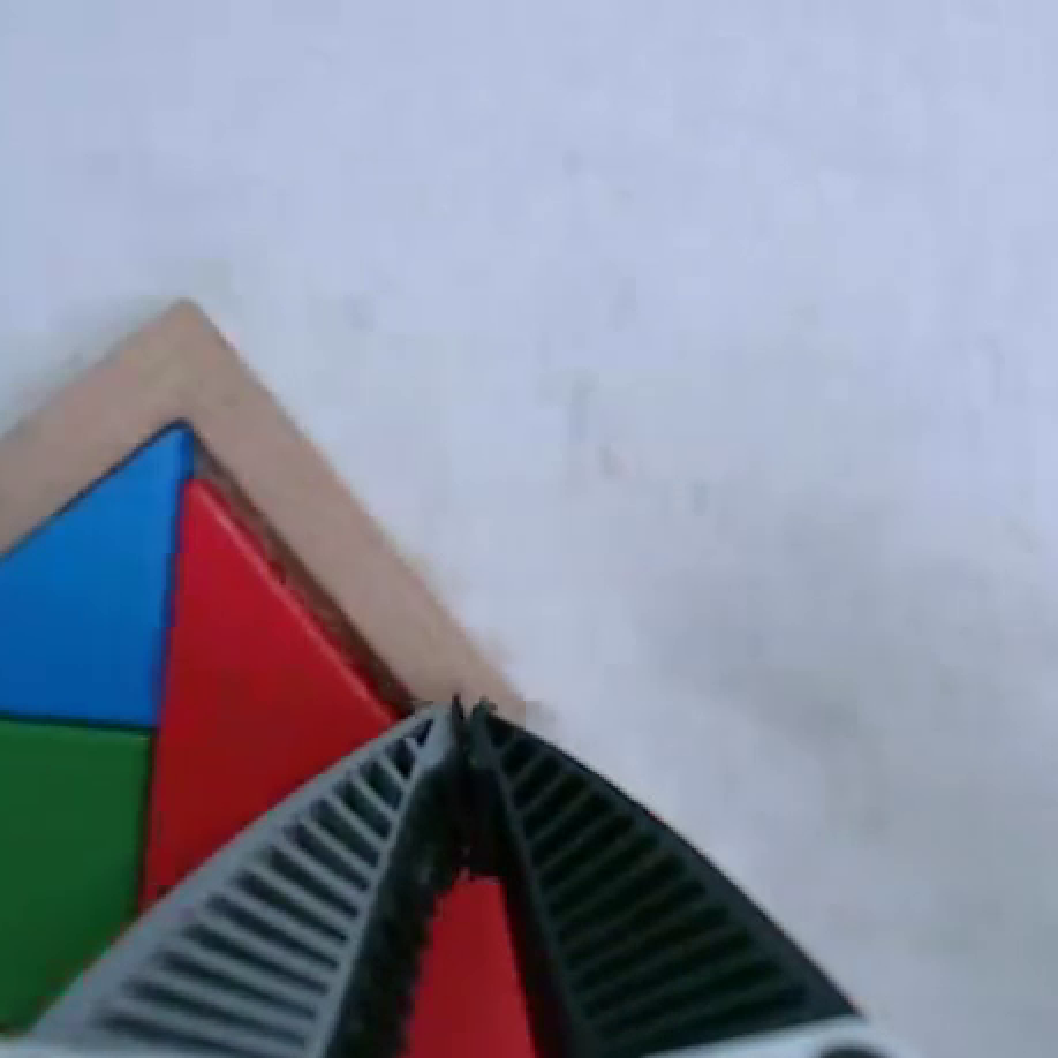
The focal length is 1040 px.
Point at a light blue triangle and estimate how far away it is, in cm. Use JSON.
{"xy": [56, 635], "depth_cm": 11.4}
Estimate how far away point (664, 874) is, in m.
0.096
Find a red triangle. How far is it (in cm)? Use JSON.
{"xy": [245, 736], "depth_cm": 11.8}
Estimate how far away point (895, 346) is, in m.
0.136
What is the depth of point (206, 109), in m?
0.125
